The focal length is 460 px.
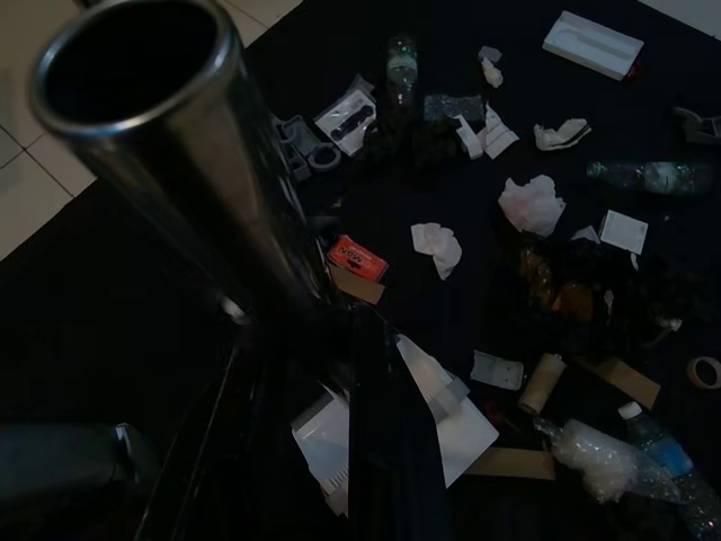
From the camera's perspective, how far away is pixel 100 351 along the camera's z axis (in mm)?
648

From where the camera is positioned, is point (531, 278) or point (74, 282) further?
point (74, 282)

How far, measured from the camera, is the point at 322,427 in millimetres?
543

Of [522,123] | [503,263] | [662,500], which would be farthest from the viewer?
[522,123]

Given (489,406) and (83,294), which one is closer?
(489,406)

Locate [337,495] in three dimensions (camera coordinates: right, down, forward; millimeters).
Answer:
(-28, 262, 521)

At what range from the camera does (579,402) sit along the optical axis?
0.579m

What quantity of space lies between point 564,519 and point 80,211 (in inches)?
32.18

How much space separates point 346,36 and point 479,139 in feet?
1.039

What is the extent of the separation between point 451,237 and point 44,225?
641mm

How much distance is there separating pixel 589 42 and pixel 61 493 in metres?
0.928

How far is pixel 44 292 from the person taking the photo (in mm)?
684

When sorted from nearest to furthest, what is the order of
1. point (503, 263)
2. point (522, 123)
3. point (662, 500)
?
point (662, 500) < point (503, 263) < point (522, 123)

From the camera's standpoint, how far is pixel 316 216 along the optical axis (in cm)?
69.0

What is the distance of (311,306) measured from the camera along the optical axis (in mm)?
81

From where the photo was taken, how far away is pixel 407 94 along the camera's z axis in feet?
2.379

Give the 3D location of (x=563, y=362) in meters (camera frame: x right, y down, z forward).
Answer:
(0.263, 0.125, 0.592)

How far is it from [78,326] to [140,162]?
2.371 ft

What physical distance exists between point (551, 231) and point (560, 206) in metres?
0.036

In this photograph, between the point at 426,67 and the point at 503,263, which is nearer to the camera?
the point at 503,263

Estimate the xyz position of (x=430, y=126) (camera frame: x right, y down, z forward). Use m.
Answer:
(0.105, -0.212, 0.691)

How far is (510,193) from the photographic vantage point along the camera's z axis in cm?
64.8

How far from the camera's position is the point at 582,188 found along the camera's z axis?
2.235 ft
